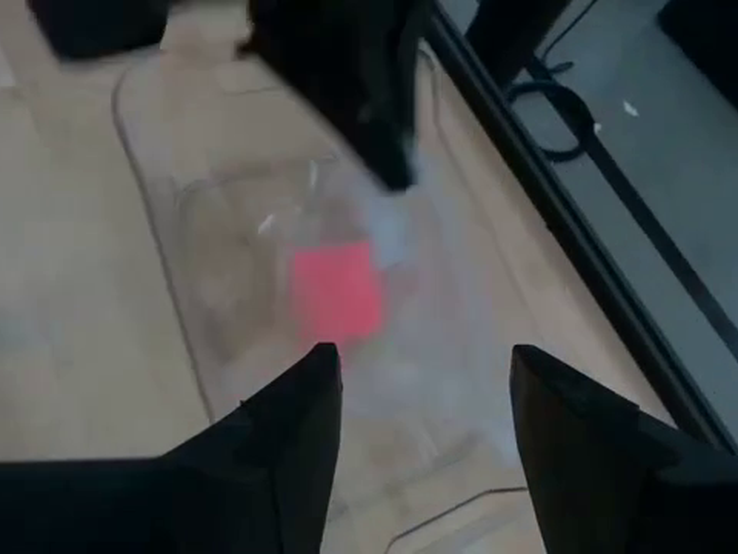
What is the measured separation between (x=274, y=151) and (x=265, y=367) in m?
0.15

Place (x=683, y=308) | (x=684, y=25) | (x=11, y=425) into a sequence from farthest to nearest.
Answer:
(x=684, y=25)
(x=683, y=308)
(x=11, y=425)

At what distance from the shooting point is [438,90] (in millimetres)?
412

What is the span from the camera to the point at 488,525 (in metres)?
0.31

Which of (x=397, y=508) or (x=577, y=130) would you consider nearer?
(x=397, y=508)

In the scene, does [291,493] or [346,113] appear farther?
[346,113]

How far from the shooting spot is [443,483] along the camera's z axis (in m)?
0.31

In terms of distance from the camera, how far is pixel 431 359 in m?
0.34

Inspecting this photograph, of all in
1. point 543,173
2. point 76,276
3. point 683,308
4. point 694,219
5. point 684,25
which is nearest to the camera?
point 76,276

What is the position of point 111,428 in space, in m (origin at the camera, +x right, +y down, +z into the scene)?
(-0.144, 0.085, 0.277)

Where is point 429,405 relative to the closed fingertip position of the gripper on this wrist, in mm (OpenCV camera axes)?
(28, 65, 215)

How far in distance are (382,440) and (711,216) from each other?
1.69 m

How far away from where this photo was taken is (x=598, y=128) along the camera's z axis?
5.195 feet

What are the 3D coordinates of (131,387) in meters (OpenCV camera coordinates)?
(-0.137, 0.063, 0.286)

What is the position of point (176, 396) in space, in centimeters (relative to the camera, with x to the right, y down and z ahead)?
(-11.3, 7.0, 29.0)

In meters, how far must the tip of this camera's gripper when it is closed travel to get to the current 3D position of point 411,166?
0.12

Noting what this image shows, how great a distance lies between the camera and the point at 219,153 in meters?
0.35

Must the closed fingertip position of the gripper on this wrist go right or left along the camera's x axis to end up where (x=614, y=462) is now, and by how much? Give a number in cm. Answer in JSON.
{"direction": "right", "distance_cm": 2.0}

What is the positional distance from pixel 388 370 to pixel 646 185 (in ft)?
5.07

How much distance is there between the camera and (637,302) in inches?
14.80

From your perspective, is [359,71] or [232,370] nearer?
[359,71]

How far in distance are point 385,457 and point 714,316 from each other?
59.39 inches

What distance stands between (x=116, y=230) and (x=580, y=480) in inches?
12.31

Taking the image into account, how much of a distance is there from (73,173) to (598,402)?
34.2cm

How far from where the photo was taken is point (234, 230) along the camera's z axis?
33.2cm

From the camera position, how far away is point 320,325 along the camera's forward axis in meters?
0.33

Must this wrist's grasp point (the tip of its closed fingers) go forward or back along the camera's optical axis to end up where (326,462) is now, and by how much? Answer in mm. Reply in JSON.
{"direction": "back", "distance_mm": 20}
